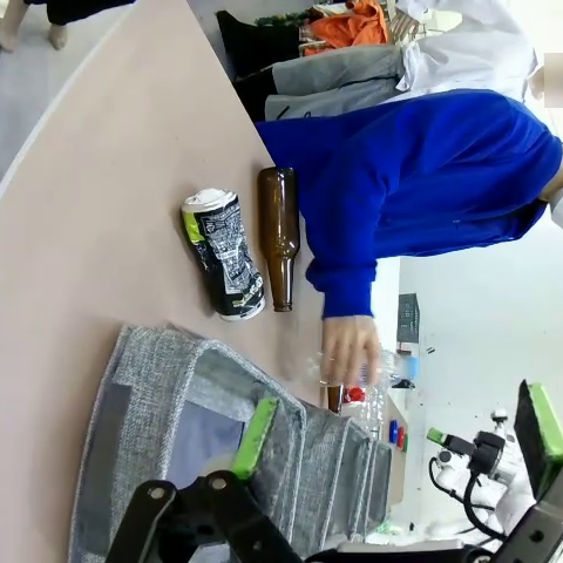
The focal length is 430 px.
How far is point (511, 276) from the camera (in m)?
2.990
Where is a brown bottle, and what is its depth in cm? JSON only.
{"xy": [276, 182], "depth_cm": 53.9}
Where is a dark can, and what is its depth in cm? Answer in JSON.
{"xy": [211, 214], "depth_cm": 38.1}
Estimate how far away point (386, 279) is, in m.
1.640
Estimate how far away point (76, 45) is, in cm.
109.0
